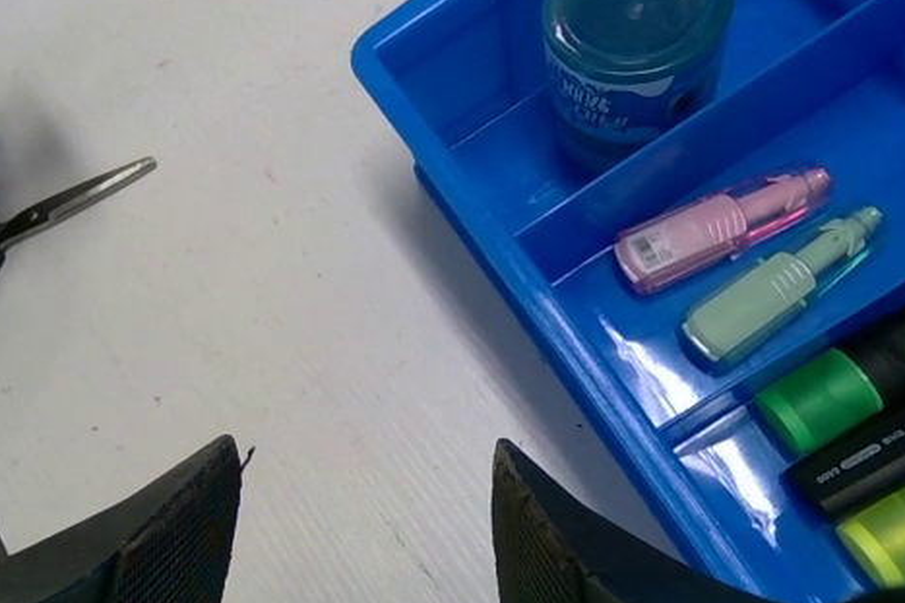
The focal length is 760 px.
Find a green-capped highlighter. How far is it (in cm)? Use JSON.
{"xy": [772, 293], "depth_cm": 27.6}
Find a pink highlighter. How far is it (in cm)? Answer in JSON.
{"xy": [659, 253], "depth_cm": 28.9}
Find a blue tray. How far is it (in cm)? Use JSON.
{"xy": [871, 41], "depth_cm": 27.3}
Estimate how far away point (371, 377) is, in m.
0.327
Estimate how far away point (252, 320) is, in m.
0.350
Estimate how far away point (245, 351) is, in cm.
34.8
